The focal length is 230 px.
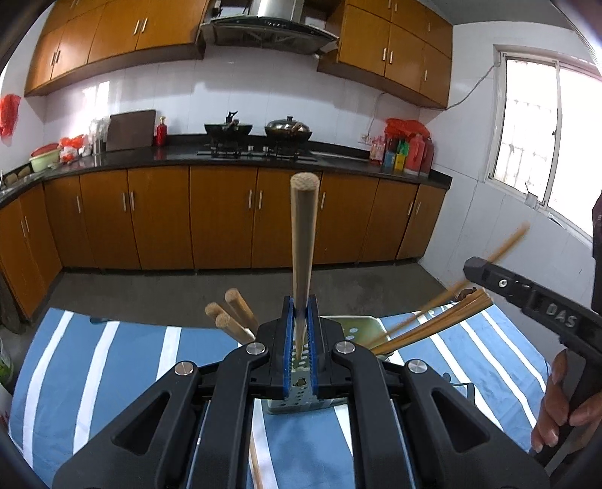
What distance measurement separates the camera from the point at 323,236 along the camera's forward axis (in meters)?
1.545

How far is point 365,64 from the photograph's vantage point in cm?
119.8

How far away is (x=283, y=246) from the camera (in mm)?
1496

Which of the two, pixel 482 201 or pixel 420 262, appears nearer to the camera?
pixel 482 201

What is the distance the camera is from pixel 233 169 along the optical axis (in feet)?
3.825

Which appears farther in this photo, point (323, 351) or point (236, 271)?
point (236, 271)

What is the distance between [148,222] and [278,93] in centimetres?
128.6

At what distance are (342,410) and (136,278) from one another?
1.512 metres

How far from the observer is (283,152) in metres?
1.373

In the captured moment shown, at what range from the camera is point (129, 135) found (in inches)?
48.18

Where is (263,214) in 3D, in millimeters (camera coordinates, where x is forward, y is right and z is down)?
(1348, -216, -172)

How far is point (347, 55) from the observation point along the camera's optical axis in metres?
1.142

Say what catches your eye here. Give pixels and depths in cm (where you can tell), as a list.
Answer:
- perforated holder [301,391]: 22.9 cm
- striped cloth [113,361]

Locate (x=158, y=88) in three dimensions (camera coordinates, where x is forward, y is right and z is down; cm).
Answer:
(118.8, -104.5, -114.8)

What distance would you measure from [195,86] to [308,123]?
0.936 metres

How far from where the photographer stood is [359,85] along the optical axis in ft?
5.222

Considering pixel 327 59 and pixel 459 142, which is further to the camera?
pixel 459 142

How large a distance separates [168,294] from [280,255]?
30.25 inches
